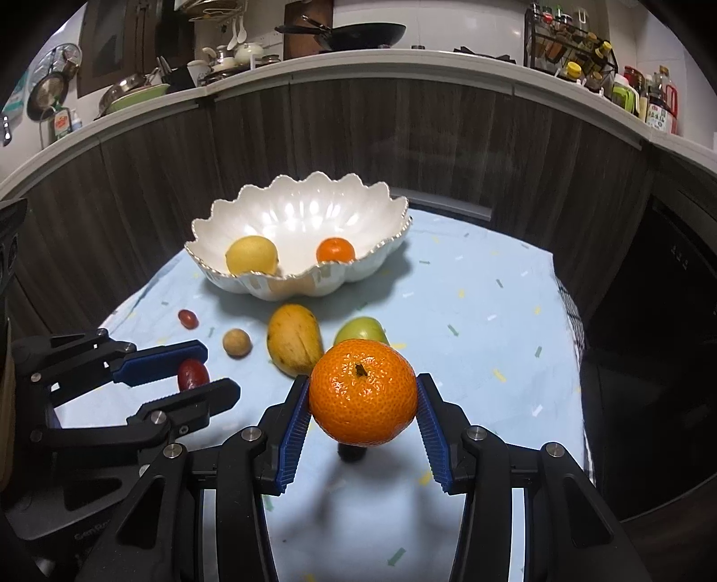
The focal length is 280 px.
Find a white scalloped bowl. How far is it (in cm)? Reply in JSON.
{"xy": [297, 215], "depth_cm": 42.1}
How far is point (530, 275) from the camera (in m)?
0.326
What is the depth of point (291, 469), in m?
0.077
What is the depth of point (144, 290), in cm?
29.7
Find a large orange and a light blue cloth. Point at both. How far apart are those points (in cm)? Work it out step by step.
Large orange: at (362, 388), depth ≈ 9.6 cm
Light blue cloth: at (506, 364), depth ≈ 22.9 cm
Gap across the image ≈ 13.7 cm
Depth gap = 22.9 - 9.6 = 13.3 cm
Total distance = sqrt(gap across the image^2 + depth gap^2) = sqrt(13.7^2 + 13.3^2) = 19.1 cm
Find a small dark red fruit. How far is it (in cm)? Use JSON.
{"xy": [192, 374], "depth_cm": 12.1}
